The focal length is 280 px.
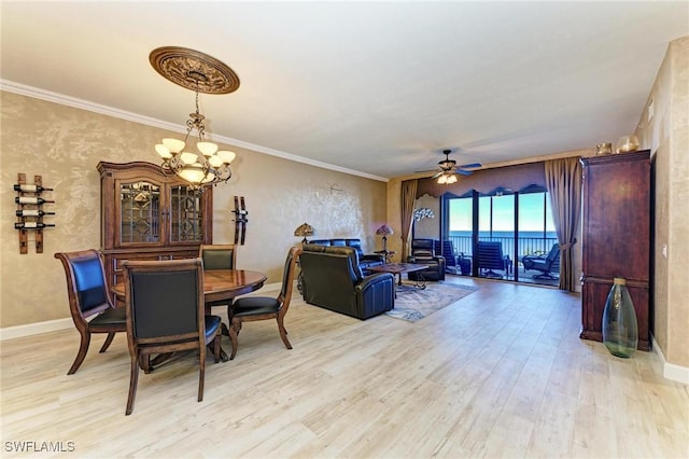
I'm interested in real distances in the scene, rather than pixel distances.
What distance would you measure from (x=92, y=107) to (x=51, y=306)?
8.55 feet

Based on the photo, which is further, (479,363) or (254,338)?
(254,338)

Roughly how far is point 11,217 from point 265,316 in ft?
10.6

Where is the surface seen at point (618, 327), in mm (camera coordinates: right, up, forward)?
(2752, -979, 2857)

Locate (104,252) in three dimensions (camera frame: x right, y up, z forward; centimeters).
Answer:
(-300, -29, 357)

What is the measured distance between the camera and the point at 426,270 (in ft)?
21.9

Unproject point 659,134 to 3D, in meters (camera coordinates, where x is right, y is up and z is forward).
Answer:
(3.17, 0.96, 2.87)

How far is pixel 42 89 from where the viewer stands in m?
3.38

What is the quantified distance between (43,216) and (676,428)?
20.3 feet

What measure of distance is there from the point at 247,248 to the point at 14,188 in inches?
119

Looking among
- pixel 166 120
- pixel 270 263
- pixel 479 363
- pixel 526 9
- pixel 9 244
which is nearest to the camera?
pixel 526 9

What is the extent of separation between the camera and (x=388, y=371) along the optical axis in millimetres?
2590

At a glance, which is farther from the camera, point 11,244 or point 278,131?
point 278,131

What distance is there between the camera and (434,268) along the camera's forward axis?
21.7ft

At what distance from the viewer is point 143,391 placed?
7.39 ft

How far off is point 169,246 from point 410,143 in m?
4.38

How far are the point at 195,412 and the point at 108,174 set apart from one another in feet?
10.6

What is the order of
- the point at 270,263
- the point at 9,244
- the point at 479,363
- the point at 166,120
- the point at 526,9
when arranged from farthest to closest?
the point at 270,263 > the point at 166,120 > the point at 9,244 > the point at 479,363 > the point at 526,9

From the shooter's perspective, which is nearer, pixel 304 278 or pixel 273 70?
pixel 273 70

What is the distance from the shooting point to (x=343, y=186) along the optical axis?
7.66 meters

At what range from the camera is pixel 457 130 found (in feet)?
15.2

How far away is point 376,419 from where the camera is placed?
193 cm

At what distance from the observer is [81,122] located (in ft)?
12.2
